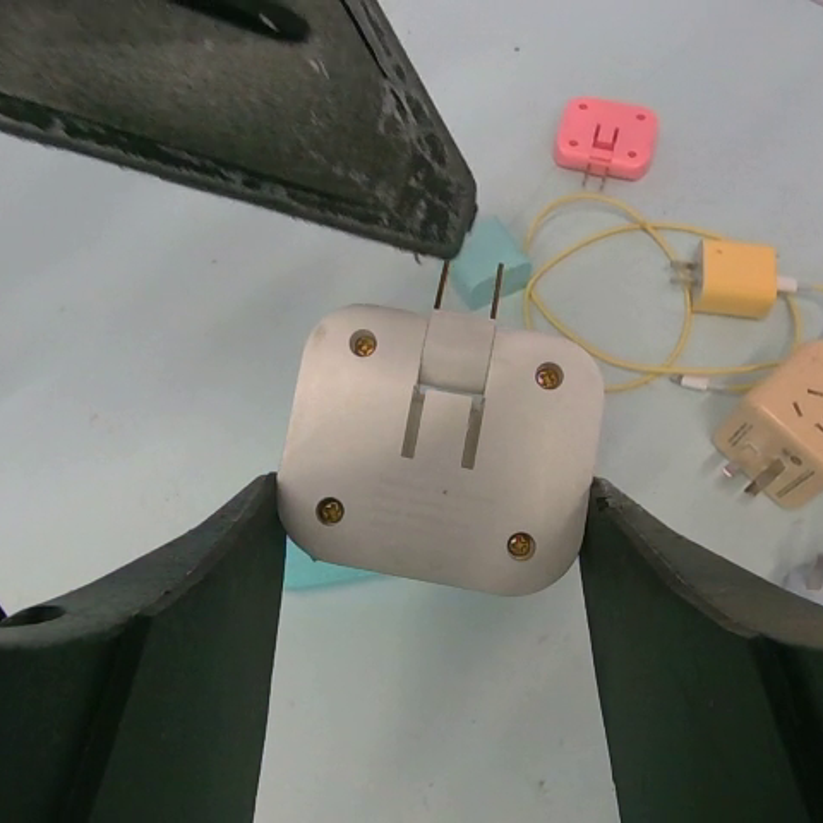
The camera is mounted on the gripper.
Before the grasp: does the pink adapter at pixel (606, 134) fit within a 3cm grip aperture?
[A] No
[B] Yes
A

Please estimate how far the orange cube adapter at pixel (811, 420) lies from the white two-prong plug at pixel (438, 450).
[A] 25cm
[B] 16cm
A

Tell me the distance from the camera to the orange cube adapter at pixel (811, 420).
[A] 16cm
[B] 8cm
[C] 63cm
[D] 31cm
D

